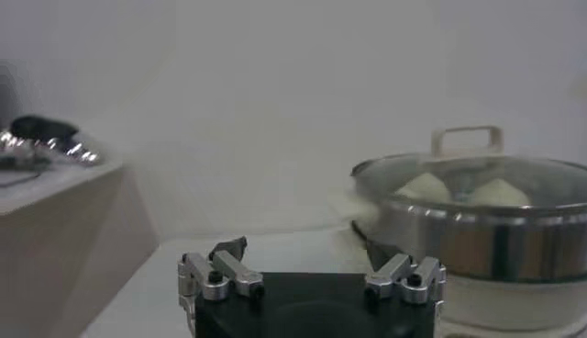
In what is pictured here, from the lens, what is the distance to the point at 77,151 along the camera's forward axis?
0.670 metres

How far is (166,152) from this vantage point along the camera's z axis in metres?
0.738

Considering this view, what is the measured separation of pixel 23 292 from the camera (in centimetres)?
81.7

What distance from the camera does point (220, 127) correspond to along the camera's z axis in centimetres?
72.5

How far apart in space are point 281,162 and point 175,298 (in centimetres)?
36.9

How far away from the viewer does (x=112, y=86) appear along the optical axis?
70.6 centimetres

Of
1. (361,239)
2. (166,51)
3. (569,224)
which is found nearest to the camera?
(569,224)

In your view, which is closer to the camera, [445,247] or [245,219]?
[445,247]

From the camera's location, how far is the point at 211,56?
2.267 feet

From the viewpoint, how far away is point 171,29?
679mm

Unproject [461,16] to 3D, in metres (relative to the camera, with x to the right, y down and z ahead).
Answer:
(0.383, -0.353, 0.685)

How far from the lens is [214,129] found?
2.380 feet

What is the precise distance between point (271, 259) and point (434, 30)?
2.078ft

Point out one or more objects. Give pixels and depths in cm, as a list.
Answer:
- covered steamer (478, 230): 26.4 cm

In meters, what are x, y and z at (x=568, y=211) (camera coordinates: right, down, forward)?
(0.233, 0.035, 0.255)

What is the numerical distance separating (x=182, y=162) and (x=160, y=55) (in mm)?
251

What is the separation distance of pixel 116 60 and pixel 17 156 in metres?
0.299

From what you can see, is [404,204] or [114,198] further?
[114,198]
